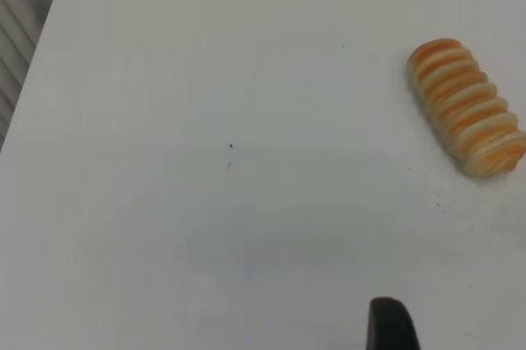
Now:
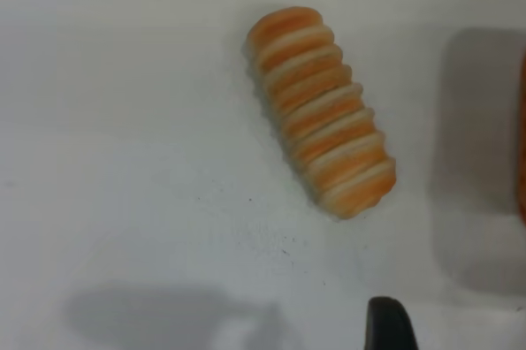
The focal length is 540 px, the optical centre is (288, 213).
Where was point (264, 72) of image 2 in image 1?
[420, 80]
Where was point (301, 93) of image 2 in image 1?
[449, 88]
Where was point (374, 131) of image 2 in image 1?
[507, 111]
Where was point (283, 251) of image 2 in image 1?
[438, 204]
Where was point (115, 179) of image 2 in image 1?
[315, 156]
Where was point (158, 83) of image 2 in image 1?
[344, 100]
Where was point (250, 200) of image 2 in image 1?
[411, 170]
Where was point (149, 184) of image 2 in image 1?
[338, 159]
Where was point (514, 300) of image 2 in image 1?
out of view
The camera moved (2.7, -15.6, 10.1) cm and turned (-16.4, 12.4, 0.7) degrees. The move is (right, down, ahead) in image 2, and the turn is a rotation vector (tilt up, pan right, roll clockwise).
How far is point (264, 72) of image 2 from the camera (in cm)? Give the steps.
Same point in image 1: (420, 80)
Lens distortion: small
With the camera's turn undone = (420, 80) rotated by (16.4, -12.4, -0.7) degrees = (306, -96)
Shift in y = -96 - 72 = -168 px
Pixels from centre = -96 - 213 = -309 px
Depth = (focal length * move down - pixels from centre * move ahead) / shift = (540 * (-15.6) - (-309) * 10.1) / (-168) = (-8424 - (-3120.9)) / (-168) = -5303.1 / (-168) = 31.6 cm
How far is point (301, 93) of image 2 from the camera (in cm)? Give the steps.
Same point in image 1: (449, 88)
Lens distortion: small
With the camera's turn undone = (449, 88) rotated by (16.4, -12.4, -0.7) degrees = (335, -84)
Shift in y = -84 - 93 = -177 px
Pixels from centre = -84 - 213 = -297 px
Depth = (focal length * move down - pixels from centre * move ahead) / shift = (540 * (-15.6) - (-297) * 10.1) / (-177) = (-8424 - (-2999.7)) / (-177) = -5424.3 / (-177) = 30.6 cm
